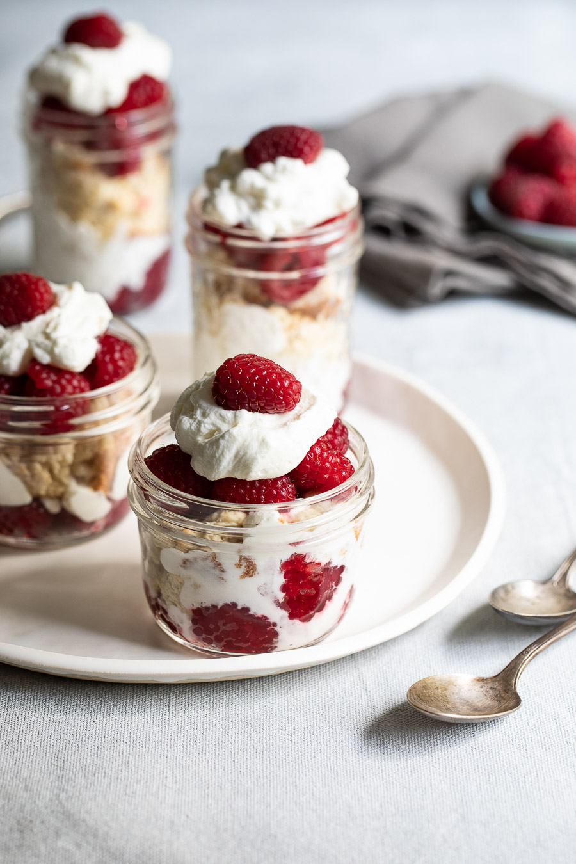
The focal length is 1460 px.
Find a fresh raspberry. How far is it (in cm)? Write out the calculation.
Position in the image: (256, 385)
Endpoints: (214, 378), (301, 393)
Span in pixels = √((301 − 214)² + (393 − 378)²) = 88 px
Actual span ≈ 2.6 cm
Depth = focal length × actual span / span in pixels = 1460 × 2.6 / 88 = 43.1 cm
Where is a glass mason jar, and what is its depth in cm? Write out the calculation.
Position in the image: (248, 558)
Endpoints: (143, 551), (355, 565)
Span in pixels = √((355 − 143)² + (565 − 551)²) = 212 px
Actual span ≈ 6.3 cm
Depth = focal length × actual span / span in pixels = 1460 × 6.3 / 212 = 43.4 cm
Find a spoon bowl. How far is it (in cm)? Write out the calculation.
Position in the image: (463, 698)
Endpoints: (407, 696), (521, 701)
Span in pixels = √((521 − 407)² + (701 − 696)²) = 114 px
Actual span ≈ 3.4 cm
Depth = focal length × actual span / span in pixels = 1460 × 3.4 / 114 = 43.5 cm
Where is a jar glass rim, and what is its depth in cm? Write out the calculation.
Position in the image: (245, 509)
Endpoints: (133, 483), (368, 491)
Span in pixels = √((368 − 133)² + (491 − 483)²) = 235 px
Actual span ≈ 7.0 cm
Depth = focal length × actual span / span in pixels = 1460 × 7.0 / 235 = 43.5 cm
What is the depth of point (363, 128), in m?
0.83
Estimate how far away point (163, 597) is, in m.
0.45
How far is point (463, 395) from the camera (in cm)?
64.2
